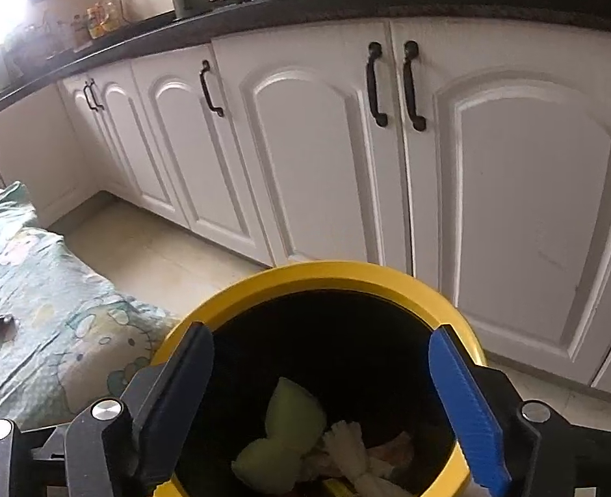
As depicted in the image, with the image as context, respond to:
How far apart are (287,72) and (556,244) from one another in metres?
0.50

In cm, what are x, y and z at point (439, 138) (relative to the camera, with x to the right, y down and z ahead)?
(18.4, -15.1, 51.5)

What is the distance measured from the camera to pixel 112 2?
157.2 cm

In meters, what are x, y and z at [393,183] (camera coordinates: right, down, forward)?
(0.140, -0.103, 0.619)

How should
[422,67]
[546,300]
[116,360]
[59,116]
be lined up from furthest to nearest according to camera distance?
1. [59,116]
2. [546,300]
3. [422,67]
4. [116,360]

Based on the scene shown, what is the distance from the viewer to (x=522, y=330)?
0.61 m

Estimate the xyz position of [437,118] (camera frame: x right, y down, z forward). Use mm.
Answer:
(177, -175, 497)

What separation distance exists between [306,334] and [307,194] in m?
0.42

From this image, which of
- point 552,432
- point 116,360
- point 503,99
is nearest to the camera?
point 552,432

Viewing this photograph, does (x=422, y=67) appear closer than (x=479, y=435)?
No

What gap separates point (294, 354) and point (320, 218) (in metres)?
0.42

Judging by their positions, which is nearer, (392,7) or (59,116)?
(392,7)

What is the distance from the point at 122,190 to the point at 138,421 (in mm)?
1679

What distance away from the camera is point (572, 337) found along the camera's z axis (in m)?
0.54

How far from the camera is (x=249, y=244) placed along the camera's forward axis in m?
1.07

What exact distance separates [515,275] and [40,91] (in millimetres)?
1857

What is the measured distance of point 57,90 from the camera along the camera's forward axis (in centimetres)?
143.2

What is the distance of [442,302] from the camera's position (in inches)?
12.03

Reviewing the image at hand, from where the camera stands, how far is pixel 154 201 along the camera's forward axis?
137.2 cm

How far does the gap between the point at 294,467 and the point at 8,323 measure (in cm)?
34.5

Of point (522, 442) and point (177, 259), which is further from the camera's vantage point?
point (177, 259)

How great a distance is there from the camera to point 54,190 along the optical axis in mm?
1570

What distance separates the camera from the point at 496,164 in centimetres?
47.8
